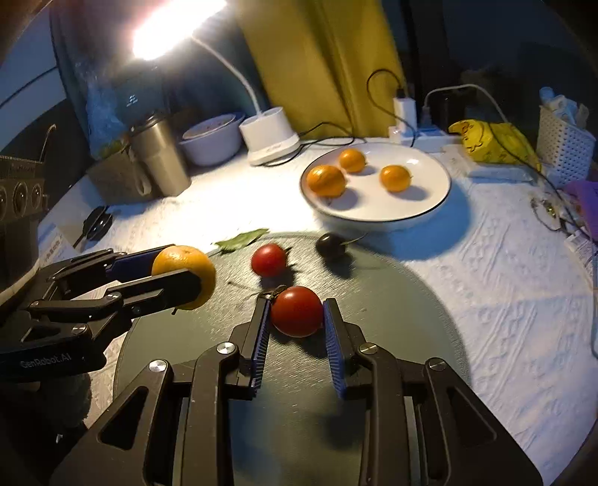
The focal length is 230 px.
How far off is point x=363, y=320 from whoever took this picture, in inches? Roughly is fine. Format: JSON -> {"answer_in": 6}
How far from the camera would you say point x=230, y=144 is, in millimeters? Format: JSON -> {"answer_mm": 421}
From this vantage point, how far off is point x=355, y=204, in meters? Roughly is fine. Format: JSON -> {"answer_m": 0.25}
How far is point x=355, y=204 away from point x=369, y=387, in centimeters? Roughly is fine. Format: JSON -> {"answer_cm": 21}
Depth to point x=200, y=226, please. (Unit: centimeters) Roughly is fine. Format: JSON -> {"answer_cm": 30}
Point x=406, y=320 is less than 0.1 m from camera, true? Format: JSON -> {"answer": false}
